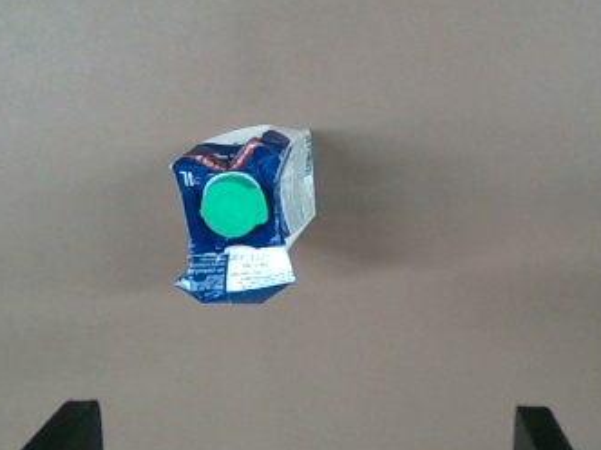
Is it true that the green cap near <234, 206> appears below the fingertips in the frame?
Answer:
No.
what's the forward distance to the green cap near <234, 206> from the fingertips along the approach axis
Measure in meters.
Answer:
Looks like 0.201 m.
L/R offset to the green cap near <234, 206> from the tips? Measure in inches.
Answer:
It's 2.1 in to the left.
